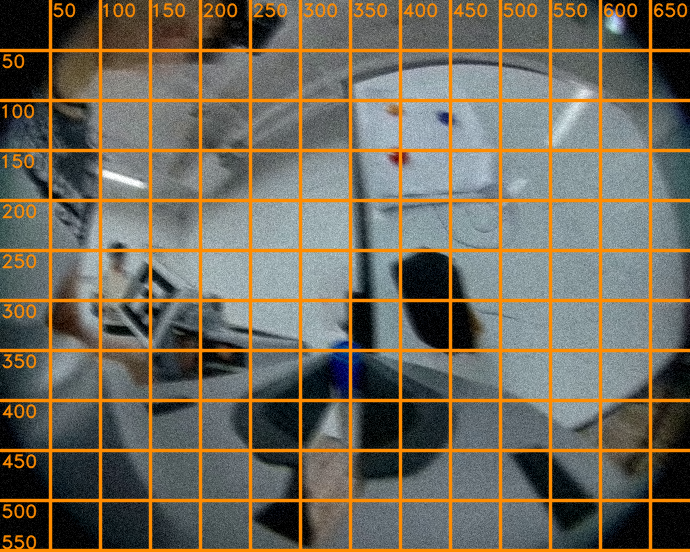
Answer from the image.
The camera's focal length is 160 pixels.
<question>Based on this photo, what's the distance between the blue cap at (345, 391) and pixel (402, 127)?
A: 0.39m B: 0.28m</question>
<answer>A</answer>
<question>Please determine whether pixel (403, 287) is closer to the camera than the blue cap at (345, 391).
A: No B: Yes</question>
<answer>A</answer>
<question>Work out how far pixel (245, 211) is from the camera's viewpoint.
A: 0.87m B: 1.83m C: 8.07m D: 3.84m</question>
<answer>B</answer>
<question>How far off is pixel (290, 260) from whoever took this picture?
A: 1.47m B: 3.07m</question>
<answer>A</answer>
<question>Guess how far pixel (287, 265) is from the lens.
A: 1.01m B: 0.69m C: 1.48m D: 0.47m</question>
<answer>C</answer>
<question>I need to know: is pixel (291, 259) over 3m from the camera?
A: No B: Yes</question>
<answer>A</answer>
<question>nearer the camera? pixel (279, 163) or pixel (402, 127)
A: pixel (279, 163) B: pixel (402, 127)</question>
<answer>B</answer>
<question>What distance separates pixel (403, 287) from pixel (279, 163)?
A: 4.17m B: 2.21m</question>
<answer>B</answer>
